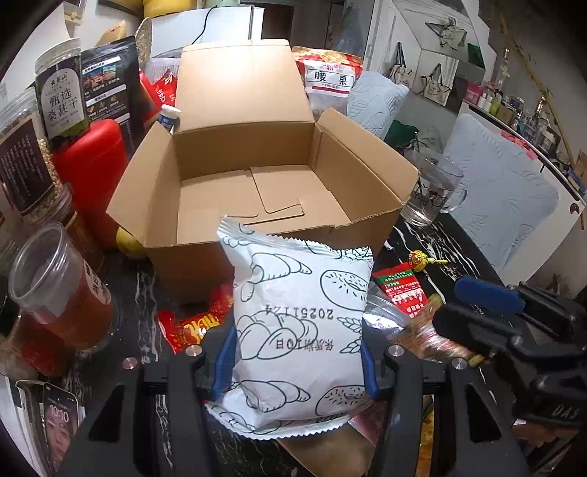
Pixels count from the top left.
The depth of pixel (288, 370) is 0.07 meters.
The depth of pixel (228, 300) is 0.17 meters.
The depth of pixel (463, 240) is 0.32 meters.
The depth of pixel (222, 418) is 0.06 meters.
